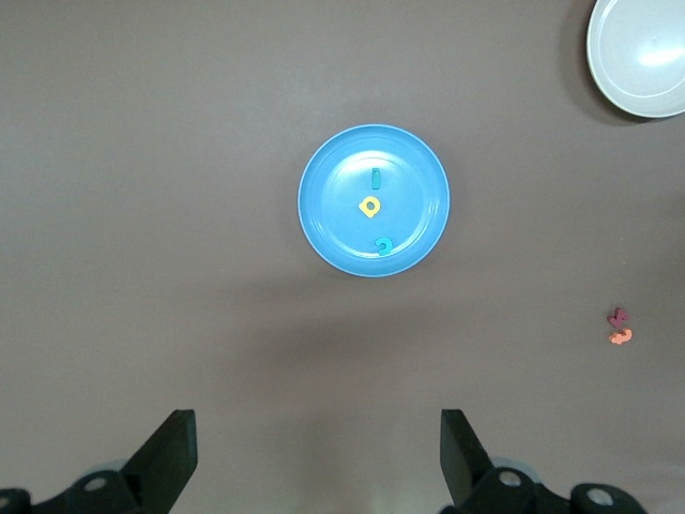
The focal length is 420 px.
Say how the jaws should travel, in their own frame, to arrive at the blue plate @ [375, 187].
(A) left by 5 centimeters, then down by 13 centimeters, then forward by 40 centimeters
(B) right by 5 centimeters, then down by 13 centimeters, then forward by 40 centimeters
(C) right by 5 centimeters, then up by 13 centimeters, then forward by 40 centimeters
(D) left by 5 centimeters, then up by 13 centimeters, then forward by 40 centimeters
C

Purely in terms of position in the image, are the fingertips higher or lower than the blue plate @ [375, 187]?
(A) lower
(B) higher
A

